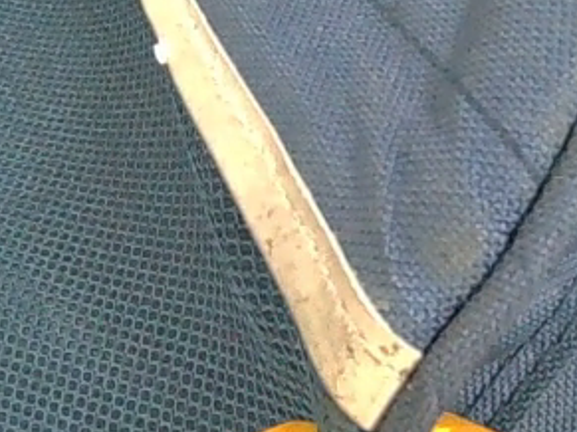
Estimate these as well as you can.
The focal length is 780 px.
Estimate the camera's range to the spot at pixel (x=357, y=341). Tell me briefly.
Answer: The spot at pixel (x=357, y=341) appears at a camera distance of 3.1 inches.
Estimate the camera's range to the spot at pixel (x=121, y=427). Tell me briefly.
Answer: The spot at pixel (x=121, y=427) appears at a camera distance of 4.8 inches.
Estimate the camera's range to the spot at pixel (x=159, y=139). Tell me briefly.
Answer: The spot at pixel (x=159, y=139) appears at a camera distance of 5.4 inches.
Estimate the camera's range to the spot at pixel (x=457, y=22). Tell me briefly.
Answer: The spot at pixel (x=457, y=22) appears at a camera distance of 3.7 inches.
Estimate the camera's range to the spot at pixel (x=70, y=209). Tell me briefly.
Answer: The spot at pixel (x=70, y=209) appears at a camera distance of 5.5 inches.
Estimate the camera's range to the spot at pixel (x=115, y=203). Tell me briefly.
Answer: The spot at pixel (x=115, y=203) appears at a camera distance of 5.4 inches.
